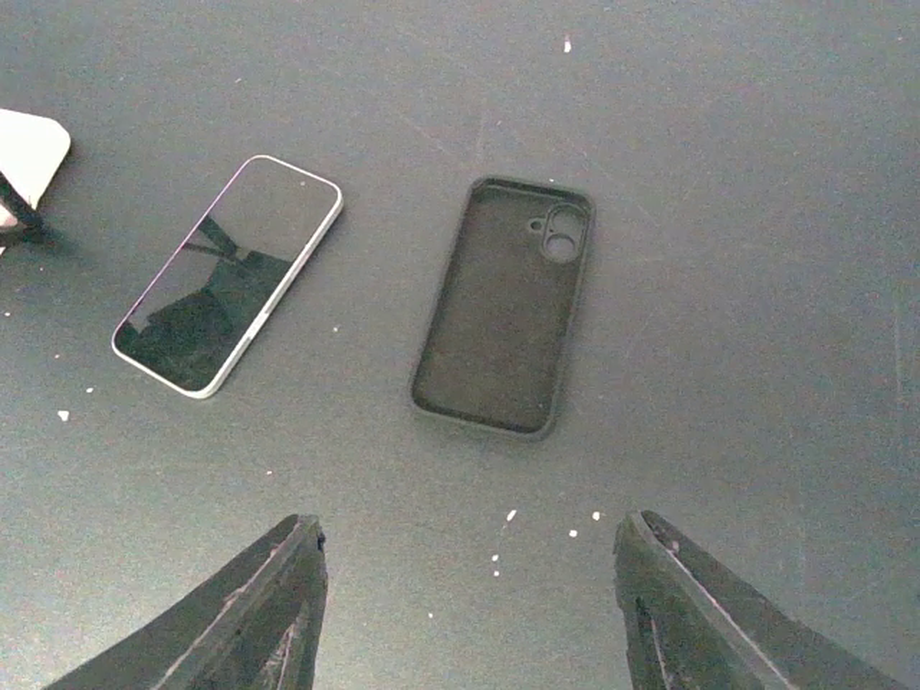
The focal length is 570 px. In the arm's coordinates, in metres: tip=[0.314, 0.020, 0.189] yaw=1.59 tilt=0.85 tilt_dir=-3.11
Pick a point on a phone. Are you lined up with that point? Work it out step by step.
Phone: pixel (209, 301)
Going straight down, the gripper lands at: (474, 567)
Error right in the picture: about -0.149 m
Error up in the picture: about 0.140 m
Picture right, in the arm's axes = (cos(yaw), sin(yaw)) = (cos(1.59), sin(1.59)) = (-0.019, 1.000)
Picture up, in the arm's axes = (-sin(yaw), cos(yaw)) = (-1.000, -0.019)
Move = error right * picture right + error up * picture up = -0.149 * (-0.019, 1.000) + 0.140 * (-1.000, -0.019) = (-0.137, -0.152) m
Goal = tip + move = (0.314, 0.020) + (-0.137, -0.152) = (0.177, -0.132) m
Length of the move = sqrt((-0.137)^2 + (-0.152)^2) = 0.205 m
Lined up (within 0.02 m)? 0.205 >= 0.02, so no
